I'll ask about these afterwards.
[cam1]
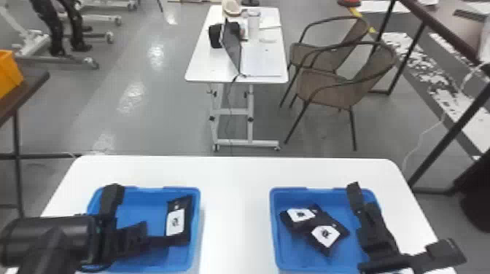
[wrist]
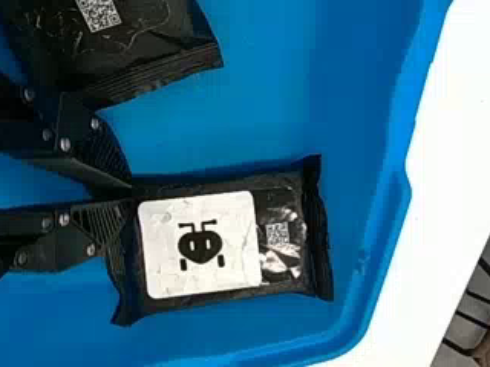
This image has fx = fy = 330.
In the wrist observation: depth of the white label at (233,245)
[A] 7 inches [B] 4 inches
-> A
